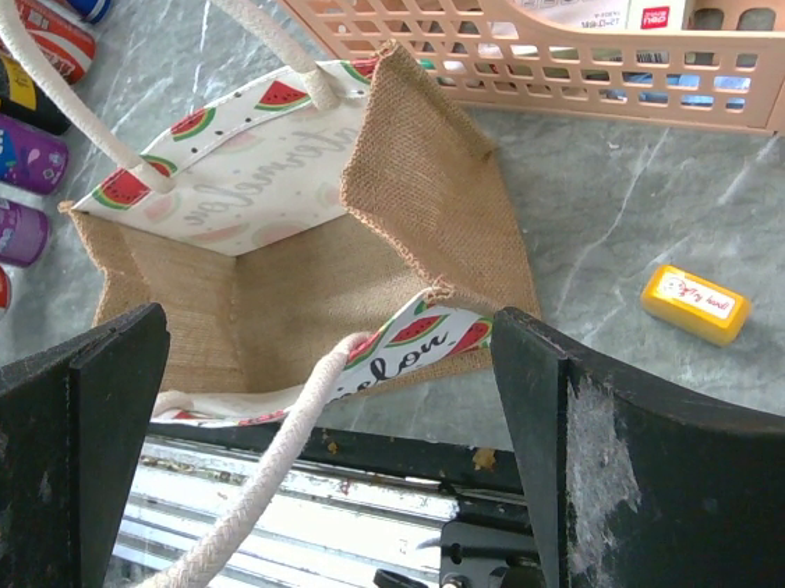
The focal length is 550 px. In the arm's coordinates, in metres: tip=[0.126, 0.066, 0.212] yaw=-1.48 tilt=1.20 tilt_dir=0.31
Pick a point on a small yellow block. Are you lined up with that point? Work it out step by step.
Small yellow block: pixel (678, 296)
Spot straight below the gripper: (516, 357)
Error right in the picture: about 0.085 m
Error up in the picture: about 0.021 m
Picture right, in the arm's axes = (cos(yaw), sin(yaw)) = (cos(-1.48), sin(-1.48)) = (0.091, -0.996)
Picture up, in the arm's axes = (-sin(yaw), cos(yaw)) = (0.996, 0.091)
Move = error right * picture right + error up * picture up = 0.085 * (0.091, -0.996) + 0.021 * (0.996, 0.091) = (0.029, -0.083) m
Target = tip + move = (0.126, 0.066) + (0.029, -0.083) = (0.155, -0.017) m
Length of the move = sqrt(0.029^2 + (-0.083)^2) = 0.088 m
Lined up (within 0.02 m)? 0.088 >= 0.02, so no
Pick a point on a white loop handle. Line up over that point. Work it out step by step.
White loop handle: pixel (34, 62)
Spot straight below the gripper: (516, 357)
Error right in the picture: about -0.141 m
Error up in the picture: about 0.114 m
Picture right, in the arm's axes = (cos(yaw), sin(yaw)) = (cos(-1.48), sin(-1.48)) = (0.091, -0.996)
Picture up, in the arm's axes = (-sin(yaw), cos(yaw)) = (0.996, 0.091)
Move = error right * picture right + error up * picture up = -0.141 * (0.091, -0.996) + 0.114 * (0.996, 0.091) = (0.101, 0.151) m
Target = tip + move = (0.126, 0.066) + (0.101, 0.151) = (0.227, 0.217) m
Length of the move = sqrt(0.101^2 + 0.151^2) = 0.182 m
Lined up to begin with (within 0.02 m)? 0.182 >= 0.02, so no
